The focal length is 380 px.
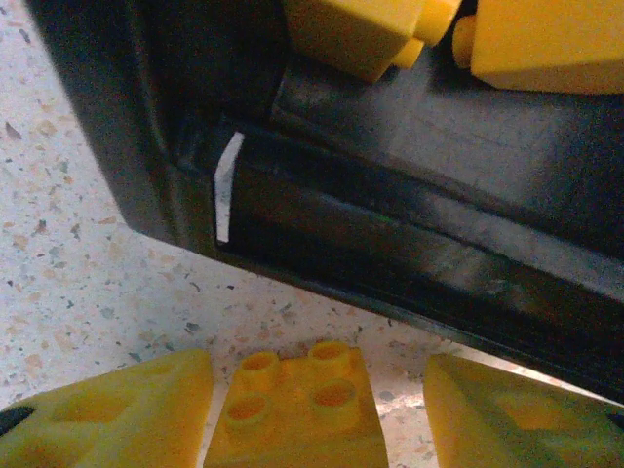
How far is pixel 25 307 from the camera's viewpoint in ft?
0.303

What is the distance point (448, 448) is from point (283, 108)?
0.258 feet

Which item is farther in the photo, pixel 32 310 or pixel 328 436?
pixel 32 310

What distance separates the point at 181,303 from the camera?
0.092 metres

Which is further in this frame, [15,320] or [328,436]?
[15,320]

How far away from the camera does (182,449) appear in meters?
0.076

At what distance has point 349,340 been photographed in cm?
9.4

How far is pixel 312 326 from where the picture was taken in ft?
0.306

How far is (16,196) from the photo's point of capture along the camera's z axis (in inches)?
3.44

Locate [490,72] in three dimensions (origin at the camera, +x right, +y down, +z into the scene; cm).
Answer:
(3.2, -2.8, 6.7)

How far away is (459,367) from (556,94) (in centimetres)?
6.2

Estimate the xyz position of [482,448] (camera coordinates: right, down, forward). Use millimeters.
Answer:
(28, 36, 63)

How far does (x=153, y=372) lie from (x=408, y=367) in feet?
0.196

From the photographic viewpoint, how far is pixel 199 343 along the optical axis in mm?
94

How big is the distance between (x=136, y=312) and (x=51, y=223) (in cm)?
2.9

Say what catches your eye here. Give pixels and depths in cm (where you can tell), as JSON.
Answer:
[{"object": "black bin", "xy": [390, 244]}, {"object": "orange-yellow lego", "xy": [297, 409], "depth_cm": 7.1}]

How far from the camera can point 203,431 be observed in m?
0.091
